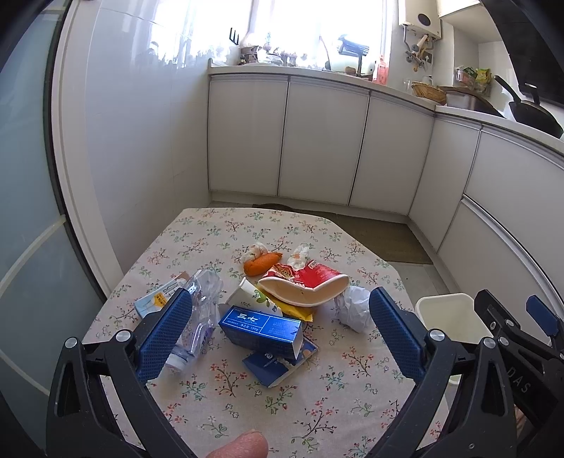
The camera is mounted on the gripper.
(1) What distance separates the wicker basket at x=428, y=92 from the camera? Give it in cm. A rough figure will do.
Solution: 83 cm
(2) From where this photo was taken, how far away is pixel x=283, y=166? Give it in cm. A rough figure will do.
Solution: 110 cm
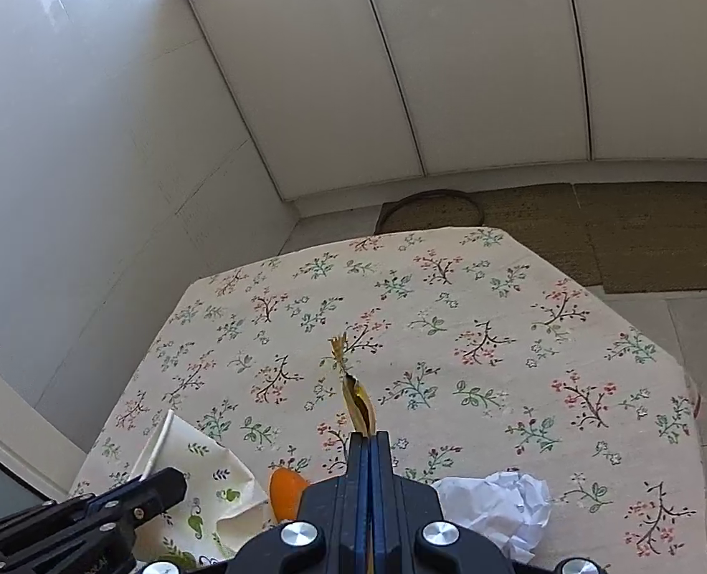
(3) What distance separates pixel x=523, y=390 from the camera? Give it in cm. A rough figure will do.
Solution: 33 cm
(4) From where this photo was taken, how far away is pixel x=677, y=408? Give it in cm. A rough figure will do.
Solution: 27 cm
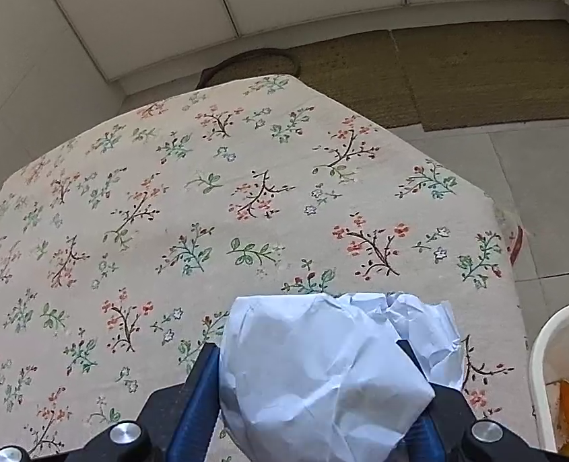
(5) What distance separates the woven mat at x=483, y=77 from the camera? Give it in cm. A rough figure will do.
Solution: 74 cm
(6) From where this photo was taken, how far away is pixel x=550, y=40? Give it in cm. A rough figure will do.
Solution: 76 cm
